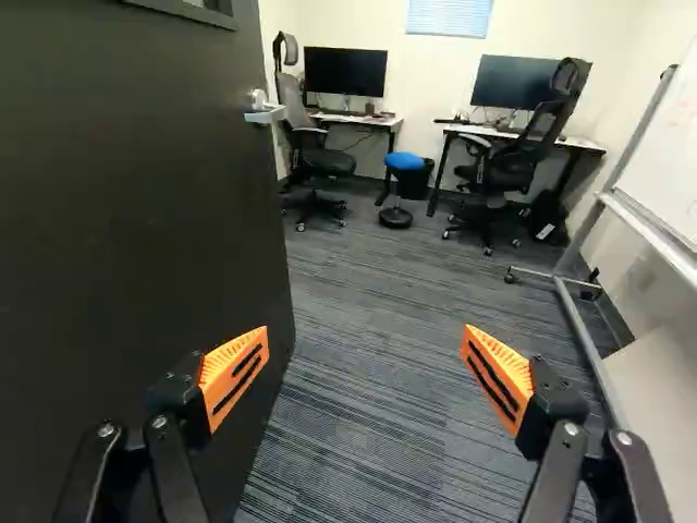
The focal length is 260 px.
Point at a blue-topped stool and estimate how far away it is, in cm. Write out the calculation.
Position in the image: (412, 169)
Endpoints: (390, 226), (411, 154)
Size in the image = sqrt((411 - 390)^2 + (226 - 154)^2) = 75 px
True size: about 59.2 cm
Distance from the camera = focal length * true size / size in the image = 260 * 59.2 / 75 = 205.2 cm
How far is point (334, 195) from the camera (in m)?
2.847
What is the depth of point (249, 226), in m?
0.629
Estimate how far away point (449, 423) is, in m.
1.025
